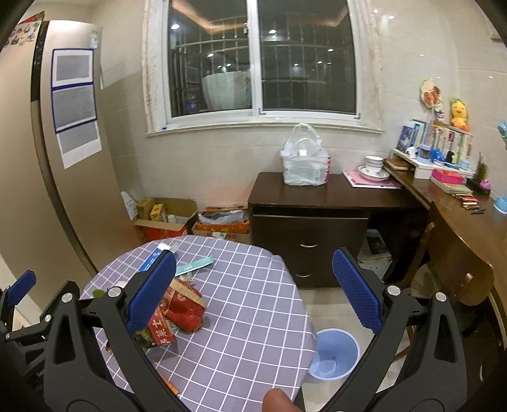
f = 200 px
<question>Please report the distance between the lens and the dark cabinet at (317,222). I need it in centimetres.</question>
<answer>around 83.3 cm</answer>
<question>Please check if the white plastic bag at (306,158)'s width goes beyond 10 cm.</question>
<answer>yes</answer>
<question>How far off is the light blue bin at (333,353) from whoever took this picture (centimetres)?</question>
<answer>around 64.7 cm</answer>
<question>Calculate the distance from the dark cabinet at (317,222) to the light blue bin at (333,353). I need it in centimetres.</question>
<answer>around 67.3 cm</answer>
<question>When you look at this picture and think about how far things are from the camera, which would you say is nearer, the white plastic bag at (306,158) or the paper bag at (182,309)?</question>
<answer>the paper bag</answer>
